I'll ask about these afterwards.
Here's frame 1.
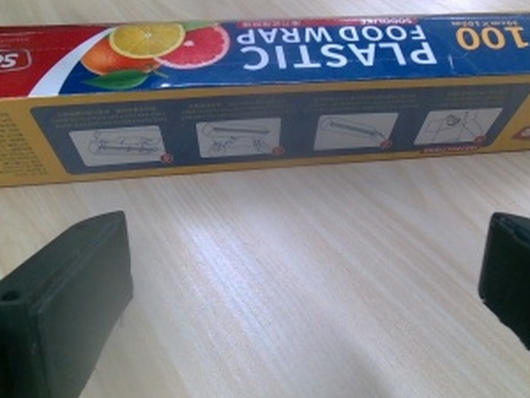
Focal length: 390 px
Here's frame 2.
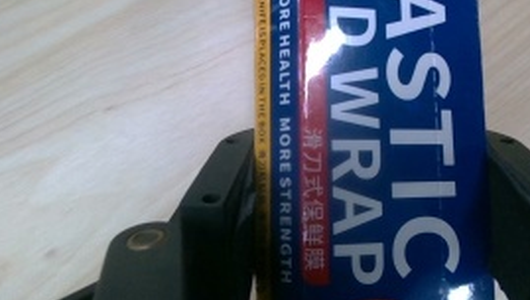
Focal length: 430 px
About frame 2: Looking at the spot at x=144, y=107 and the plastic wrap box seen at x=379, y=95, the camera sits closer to the plastic wrap box seen at x=379, y=95.
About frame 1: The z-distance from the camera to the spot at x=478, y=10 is 29.7 cm.
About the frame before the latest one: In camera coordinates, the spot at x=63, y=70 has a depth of 15.2 cm.
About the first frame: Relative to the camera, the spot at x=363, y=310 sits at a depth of 15.3 cm.
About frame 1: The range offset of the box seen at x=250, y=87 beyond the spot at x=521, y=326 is 7.1 cm.
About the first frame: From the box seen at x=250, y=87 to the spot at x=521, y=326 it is 11.8 cm.
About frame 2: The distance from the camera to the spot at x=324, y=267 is 7.5 cm.
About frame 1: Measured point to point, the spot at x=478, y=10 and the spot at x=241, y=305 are 29.6 cm apart.
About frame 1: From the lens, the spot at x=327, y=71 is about 15.7 cm away.
